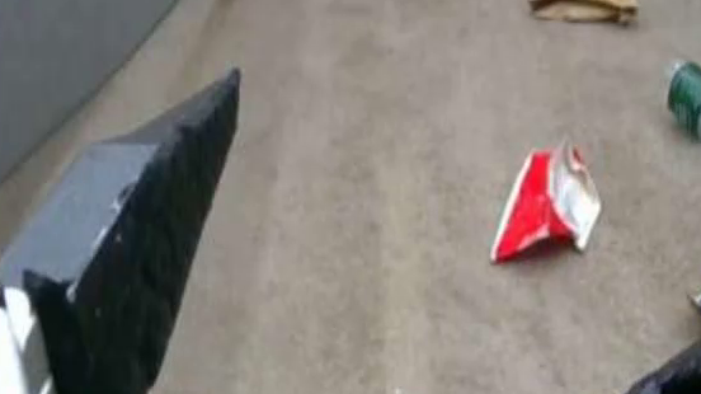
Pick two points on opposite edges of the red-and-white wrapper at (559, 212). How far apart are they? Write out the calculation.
Physical span ≈ 9.5 cm
Opposite edges: (511, 193), (592, 226)
Span in pixels = √((592 - 511)² + (226 - 193)²) = 87 px
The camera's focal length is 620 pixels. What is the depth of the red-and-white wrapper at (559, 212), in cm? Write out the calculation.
Depth = focal length × physical span / span in pixels = 620 × 9.5 / 87 = 67.7 cm
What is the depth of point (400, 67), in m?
1.014
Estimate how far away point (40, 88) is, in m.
0.877
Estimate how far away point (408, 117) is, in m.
0.903
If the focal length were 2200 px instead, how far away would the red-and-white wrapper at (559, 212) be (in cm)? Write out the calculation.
Depth = focal length × physical span / span in pixels = 2200 × 9.5 / 87 = 240.2 cm
